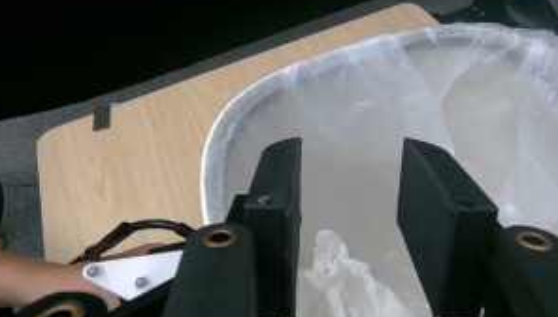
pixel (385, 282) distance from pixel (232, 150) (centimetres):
15.3
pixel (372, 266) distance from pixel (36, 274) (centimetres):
27.1
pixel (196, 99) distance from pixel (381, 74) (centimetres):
38.0
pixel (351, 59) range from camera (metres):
0.229
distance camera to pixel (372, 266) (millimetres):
287
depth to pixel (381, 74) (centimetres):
23.4
